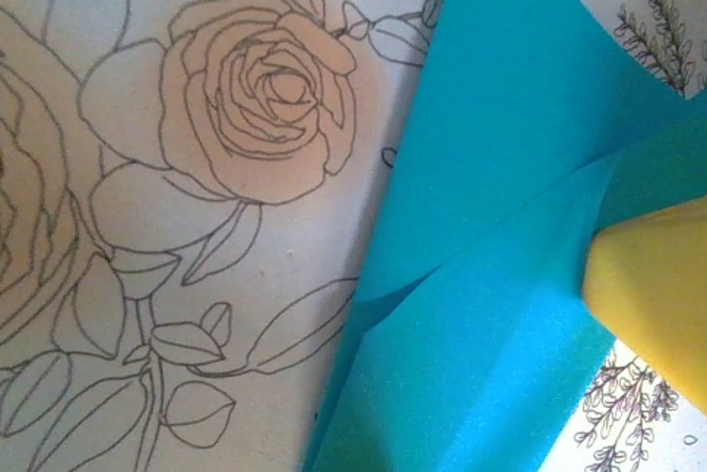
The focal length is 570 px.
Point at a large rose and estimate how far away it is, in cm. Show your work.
Position in the image: (243, 107)
Endpoints: (82, 99), (354, 99)
Apparent span = 354 - 82 = 272 px
Actual span ~ 3.4 cm
Depth = focal length * actual span / apparent span = 570 * 3.4 / 272 = 7.1 cm
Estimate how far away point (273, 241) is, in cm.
7.7
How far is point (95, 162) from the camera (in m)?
0.07
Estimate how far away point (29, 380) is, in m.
0.07
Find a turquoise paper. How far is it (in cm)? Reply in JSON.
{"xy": [542, 142], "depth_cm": 9.4}
